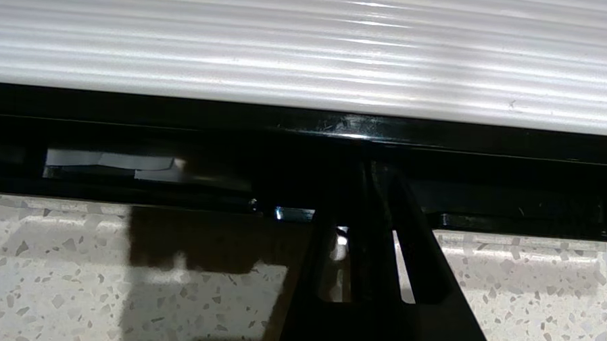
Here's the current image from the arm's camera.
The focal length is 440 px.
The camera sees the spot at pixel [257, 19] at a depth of 106mm.
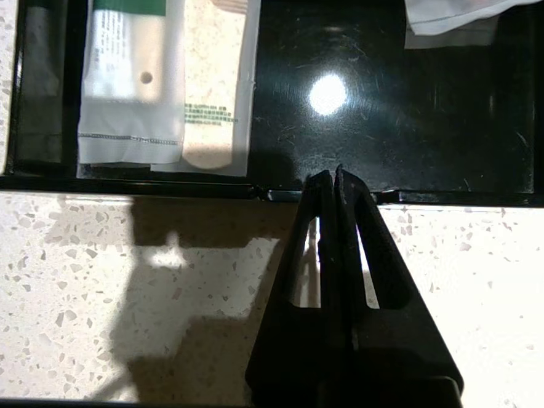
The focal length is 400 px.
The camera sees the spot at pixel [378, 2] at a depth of 174mm.
